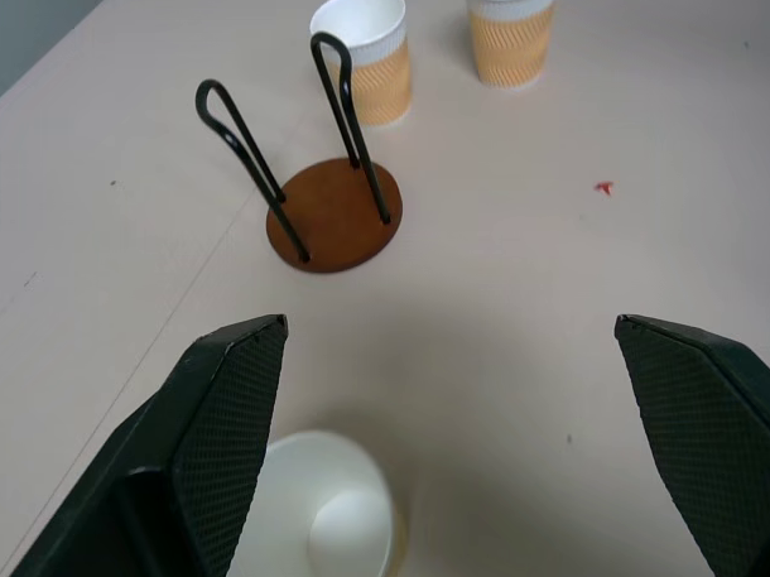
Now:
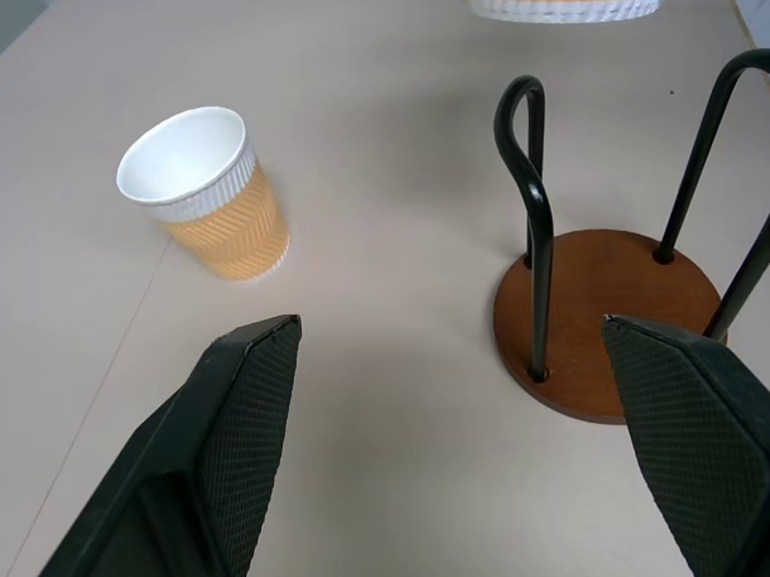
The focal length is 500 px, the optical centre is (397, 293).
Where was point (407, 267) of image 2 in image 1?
[496, 134]
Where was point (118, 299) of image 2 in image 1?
[274, 122]
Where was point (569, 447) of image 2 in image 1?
[581, 267]
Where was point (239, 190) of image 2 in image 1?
[390, 47]
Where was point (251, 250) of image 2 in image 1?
[384, 99]
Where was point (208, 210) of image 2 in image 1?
[366, 58]
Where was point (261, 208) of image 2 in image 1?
[400, 67]
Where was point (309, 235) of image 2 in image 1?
[426, 100]
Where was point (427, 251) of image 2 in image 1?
[513, 125]
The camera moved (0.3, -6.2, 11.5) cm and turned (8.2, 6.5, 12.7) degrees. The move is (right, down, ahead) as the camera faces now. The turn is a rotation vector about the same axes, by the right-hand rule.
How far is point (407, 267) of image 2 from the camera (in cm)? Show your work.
Match in image 1: (496, 134)
Lens distortion: small
Without the rotation = (496, 134) rotated by (-8.2, -6.5, -12.7) degrees = (408, 200)
Parallax in y = 200 - 267 = -67 px
Pixels from centre = 200 - 293 = -93 px
Depth = (focal length * move down - pixels from centre * move ahead) / parallax = (500 * (-6.2) - (-93) * 11.5) / (-67) = (-3100 - (-1069.5)) / (-67) = -2030.5 / (-67) = 30.3 cm
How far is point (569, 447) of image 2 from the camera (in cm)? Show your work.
Match in image 1: (581, 267)
Lens distortion: small
Without the rotation = (581, 267) rotated by (-8.2, -6.5, -12.7) degrees = (517, 306)
Parallax in y = 306 - 447 = -141 px
Pixels from centre = 306 - 293 = 13 px
Depth = (focal length * move down - pixels from centre * move ahead) / parallax = (500 * (-6.2) - 13 * 11.5) / (-141) = (-3100 - 149.5) / (-141) = -3249.5 / (-141) = 23.0 cm
